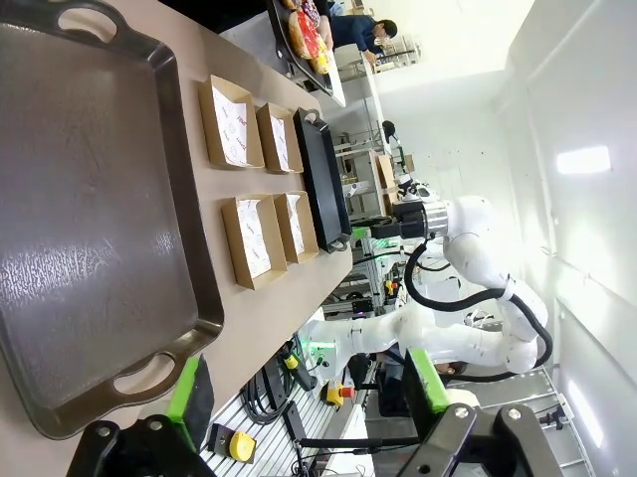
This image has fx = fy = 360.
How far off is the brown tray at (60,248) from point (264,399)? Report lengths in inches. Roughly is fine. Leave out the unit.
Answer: 26
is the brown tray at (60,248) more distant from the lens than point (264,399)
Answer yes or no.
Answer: no
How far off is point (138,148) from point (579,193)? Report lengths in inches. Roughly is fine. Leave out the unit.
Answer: 137
